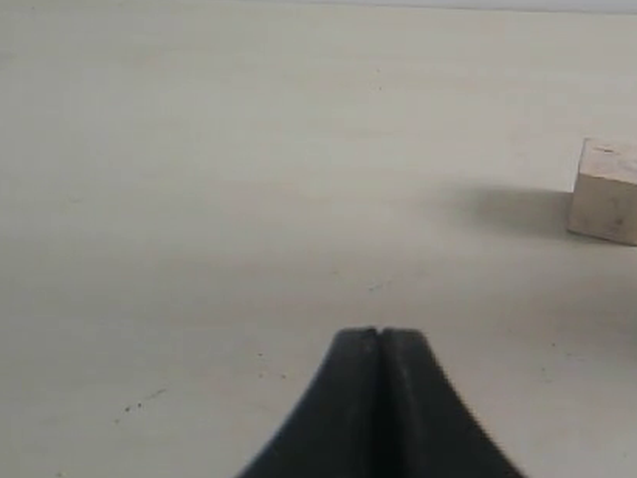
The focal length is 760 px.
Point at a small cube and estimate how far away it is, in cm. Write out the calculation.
Pixel: (614, 200)
Opposite edges: (605, 238), (625, 144)
Apparent size = sqrt((625 - 605)^2 + (238 - 144)^2) = 96 px
Real size ≈ 5.2 cm
Depth = focal length * real size / apparent size = 760 * 5.2 / 96 = 41.2 cm
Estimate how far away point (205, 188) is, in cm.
44.5
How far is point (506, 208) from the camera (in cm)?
43.4
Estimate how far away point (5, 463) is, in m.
0.299
